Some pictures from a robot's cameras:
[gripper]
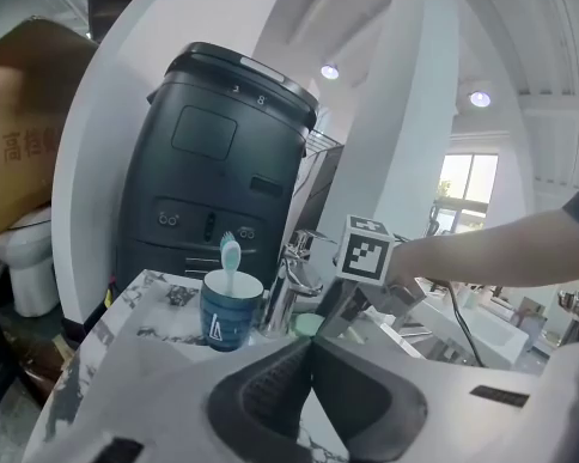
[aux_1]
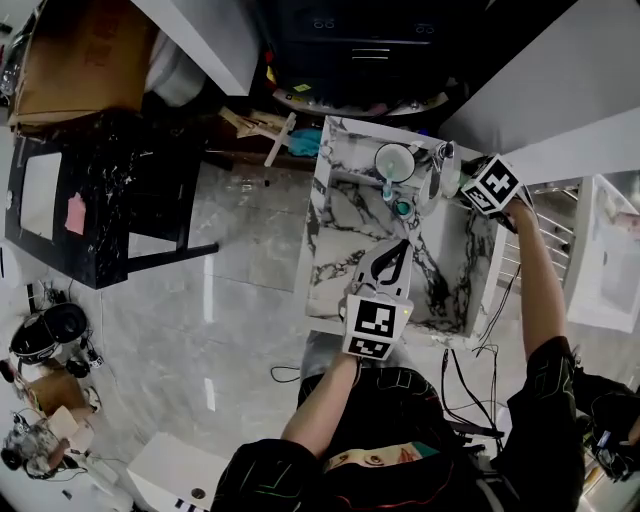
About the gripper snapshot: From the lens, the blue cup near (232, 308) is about 18.4 cm away.
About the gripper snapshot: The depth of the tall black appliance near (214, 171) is 48.5 cm.
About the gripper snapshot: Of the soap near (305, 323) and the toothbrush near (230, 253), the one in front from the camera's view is the toothbrush.
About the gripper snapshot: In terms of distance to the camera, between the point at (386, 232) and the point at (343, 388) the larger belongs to the point at (386, 232).
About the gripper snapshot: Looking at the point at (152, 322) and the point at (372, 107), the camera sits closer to the point at (152, 322).
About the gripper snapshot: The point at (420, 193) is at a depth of 38.7 cm.
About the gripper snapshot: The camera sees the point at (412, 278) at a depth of 22.1 cm.
